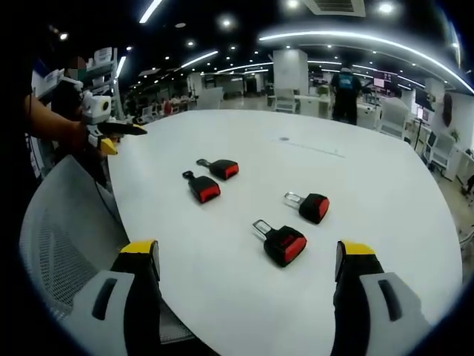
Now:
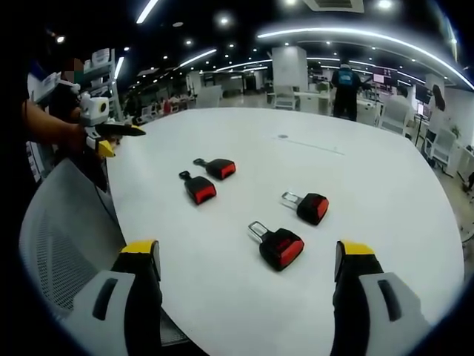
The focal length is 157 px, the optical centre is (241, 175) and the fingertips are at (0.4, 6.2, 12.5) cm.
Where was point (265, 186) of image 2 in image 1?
[268, 186]
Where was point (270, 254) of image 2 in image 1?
[275, 250]
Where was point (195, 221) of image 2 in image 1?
[199, 219]
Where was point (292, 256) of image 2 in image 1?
[295, 253]
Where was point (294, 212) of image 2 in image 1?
[296, 211]
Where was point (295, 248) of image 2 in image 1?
[298, 245]
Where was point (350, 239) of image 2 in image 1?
[351, 240]
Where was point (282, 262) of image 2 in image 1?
[286, 257]
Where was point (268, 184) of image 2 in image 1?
[271, 184]
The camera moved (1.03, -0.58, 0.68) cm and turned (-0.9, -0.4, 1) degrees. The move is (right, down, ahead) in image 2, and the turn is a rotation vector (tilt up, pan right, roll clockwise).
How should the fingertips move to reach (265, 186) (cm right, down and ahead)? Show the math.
Match in image 1: (268, 186)
Lens distortion: small
Without the rotation = (268, 186) rotated by (0.9, 0.4, -1) degrees = (269, 183)
Shift in x = 269 − 265 = 4 px, too small to triangulate
Estimated depth ≈ 36.4 cm
Right of the camera = (x − centre x) × depth ÷ focal length = (265 − 241) × 36.4 ÷ 157 = 5.6 cm
Down from the camera = (y − centre y) × depth ÷ focal length = (186 − 175) × 36.4 ÷ 157 = 2.6 cm
From the fingertips = (right, down, depth) − fingertips = (5.6, 2.6, 36.4) − (0.4, 6.2, 12.5) = (5.2, -3.6, 23.9) cm
Between the fingers? no
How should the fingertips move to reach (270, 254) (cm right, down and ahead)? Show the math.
Match in image 1: (275, 250)
Lens distortion: small
Without the rotation = (275, 250) rotated by (0.9, 0.4, -1) degrees = (277, 246)
Shift in y = 246 − 254 = -8 px, too small to triangulate
Estimated depth ≈ 18.8 cm
Right of the camera ≈ 3.9 cm
Down from the camera ≈ 10.6 cm
From the fingertips = (right, down, depth) − fingertips = (3.9, 10.6, 18.8) − (0.4, 6.2, 12.5) = (3.5, 4.4, 6.3) cm
Between the fingers? no
